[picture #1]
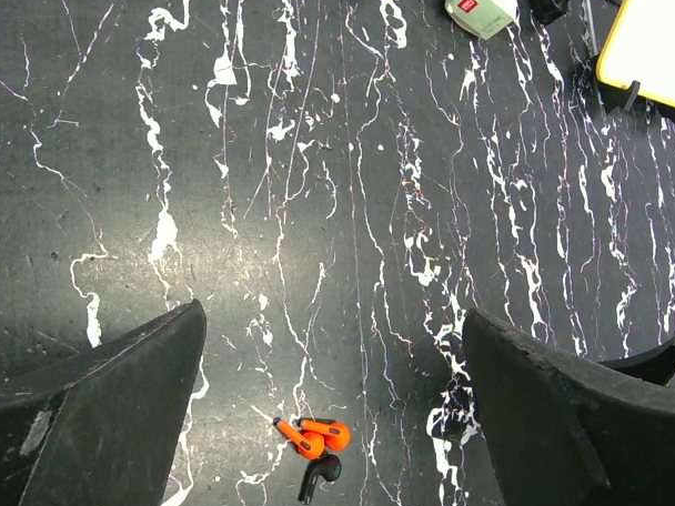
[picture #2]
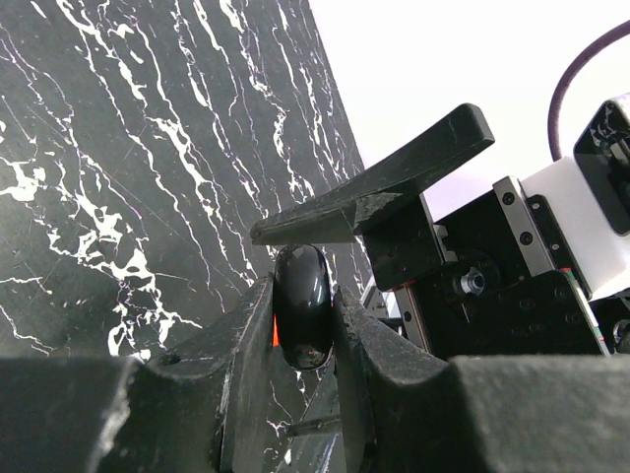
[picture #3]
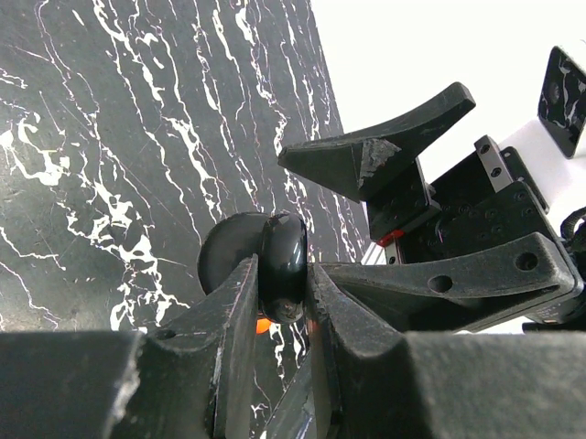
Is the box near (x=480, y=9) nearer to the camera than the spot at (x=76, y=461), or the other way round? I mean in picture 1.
The spot at (x=76, y=461) is in front.
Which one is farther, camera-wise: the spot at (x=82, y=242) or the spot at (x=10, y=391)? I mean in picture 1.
The more distant is the spot at (x=82, y=242).
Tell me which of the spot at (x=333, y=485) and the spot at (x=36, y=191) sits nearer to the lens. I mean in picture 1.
The spot at (x=36, y=191) is closest.
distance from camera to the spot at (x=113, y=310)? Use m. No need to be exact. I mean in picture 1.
I'd say 0.22 m.
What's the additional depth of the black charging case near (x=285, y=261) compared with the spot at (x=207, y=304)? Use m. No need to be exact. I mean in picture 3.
The gap is 0.04 m.
